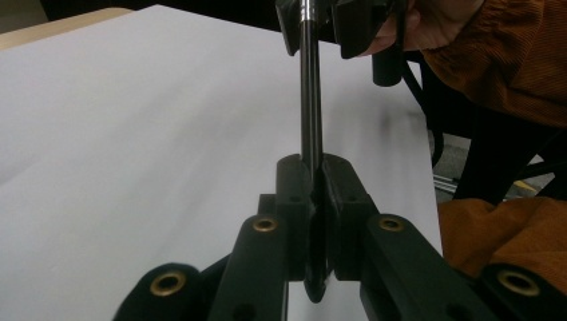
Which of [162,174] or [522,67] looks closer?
[162,174]

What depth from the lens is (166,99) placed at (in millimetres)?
305

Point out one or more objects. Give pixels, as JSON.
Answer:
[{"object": "shaft", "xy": [310, 100]}]

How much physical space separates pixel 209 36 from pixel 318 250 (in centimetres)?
45.4

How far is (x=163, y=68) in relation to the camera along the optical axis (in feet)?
1.17

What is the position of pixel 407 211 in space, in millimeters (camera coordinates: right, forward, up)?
(97, 226, -41)

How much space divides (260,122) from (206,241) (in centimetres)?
14.6

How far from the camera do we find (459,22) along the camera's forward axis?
24.9 centimetres

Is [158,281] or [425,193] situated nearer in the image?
[158,281]

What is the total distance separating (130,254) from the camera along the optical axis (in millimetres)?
170

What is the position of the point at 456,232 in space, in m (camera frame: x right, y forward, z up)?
(0.166, 0.274, -0.069)

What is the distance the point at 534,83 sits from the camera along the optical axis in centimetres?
26.3

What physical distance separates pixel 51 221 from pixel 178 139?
109mm

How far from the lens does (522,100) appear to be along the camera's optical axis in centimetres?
27.7

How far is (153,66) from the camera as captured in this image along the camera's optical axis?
359 mm

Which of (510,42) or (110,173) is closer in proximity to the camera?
(110,173)

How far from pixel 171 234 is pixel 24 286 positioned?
0.07 metres

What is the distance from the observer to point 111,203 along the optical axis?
0.641 feet
